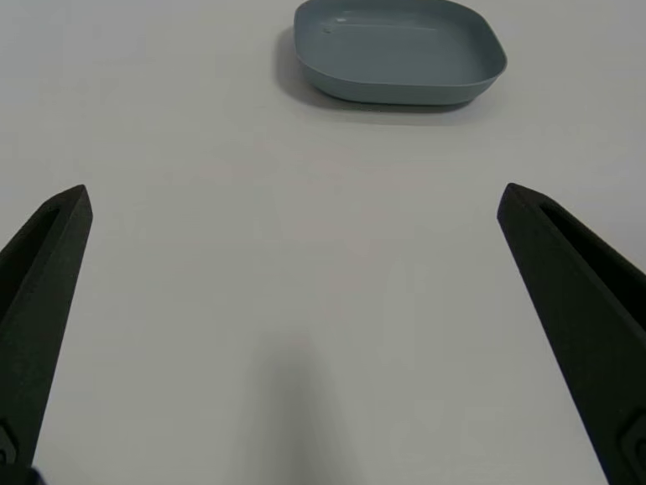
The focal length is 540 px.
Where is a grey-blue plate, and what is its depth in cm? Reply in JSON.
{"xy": [398, 46], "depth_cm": 38.9}
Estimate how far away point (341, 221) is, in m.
0.265
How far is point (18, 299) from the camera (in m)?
0.084
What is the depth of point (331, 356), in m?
0.209
